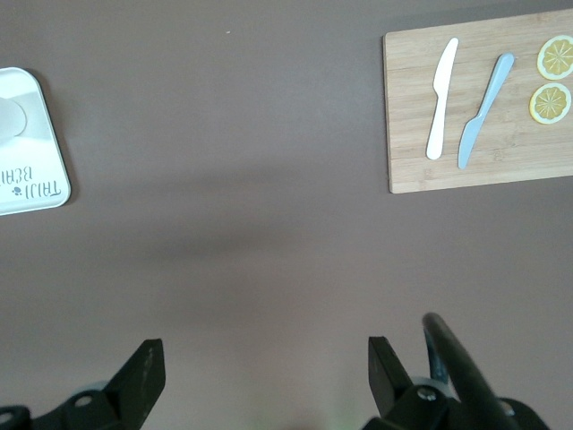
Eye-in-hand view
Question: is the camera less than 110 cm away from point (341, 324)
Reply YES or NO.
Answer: YES

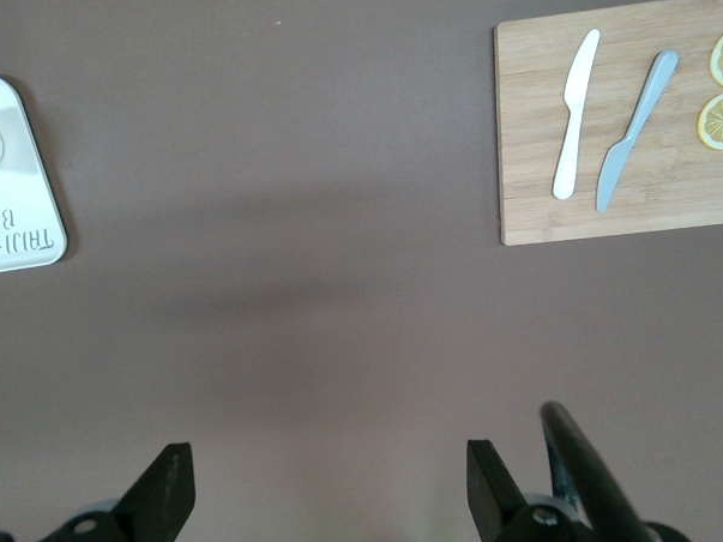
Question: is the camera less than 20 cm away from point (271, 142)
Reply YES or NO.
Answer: NO

